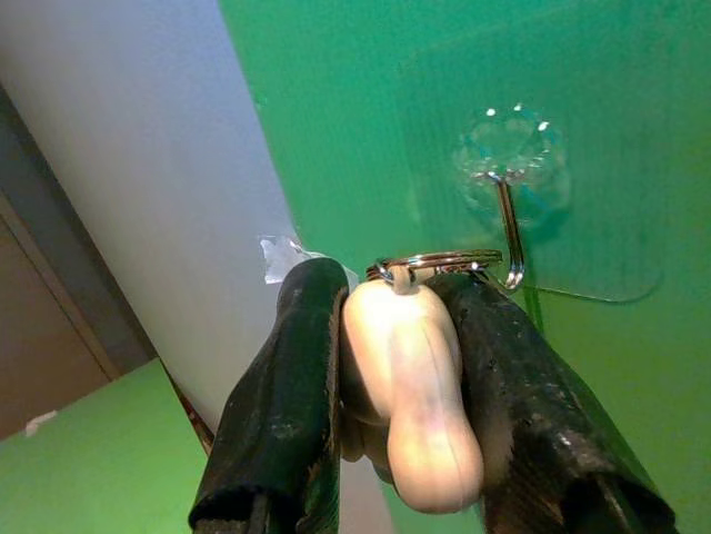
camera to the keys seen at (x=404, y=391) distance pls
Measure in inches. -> 2.8 inches
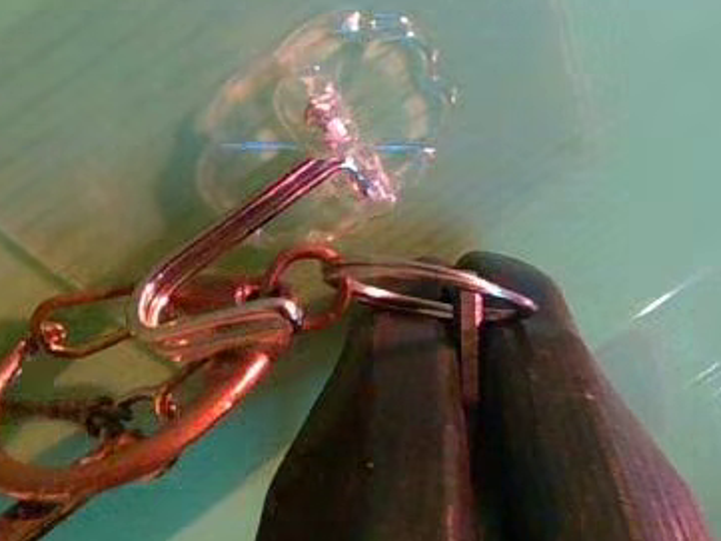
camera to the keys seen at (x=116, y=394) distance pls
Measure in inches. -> 3.9 inches
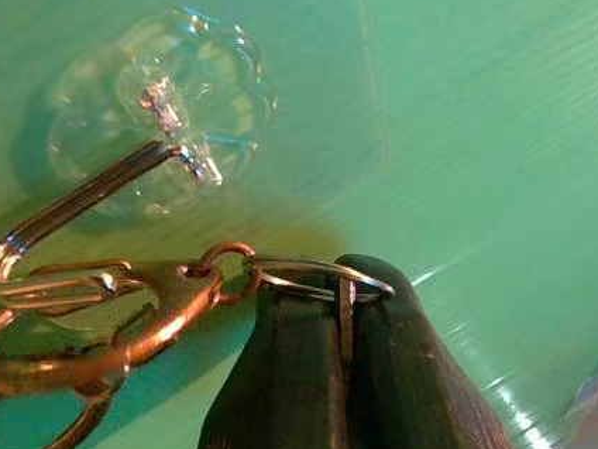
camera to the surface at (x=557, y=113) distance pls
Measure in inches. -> 4.6 inches
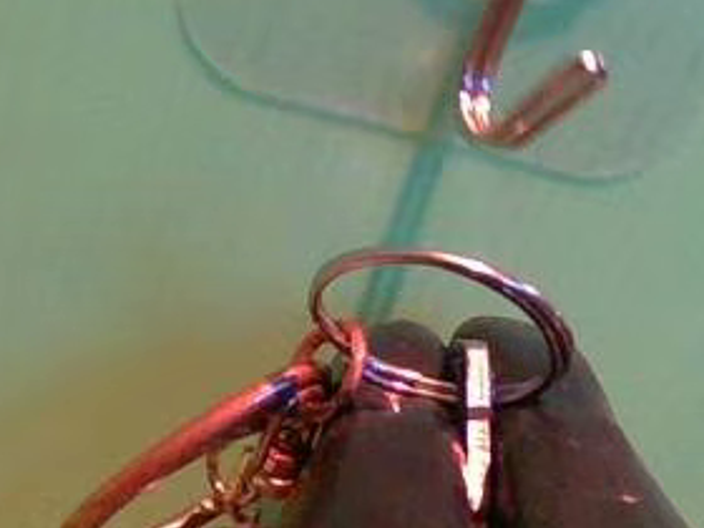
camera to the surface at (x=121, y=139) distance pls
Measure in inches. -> 4.6 inches
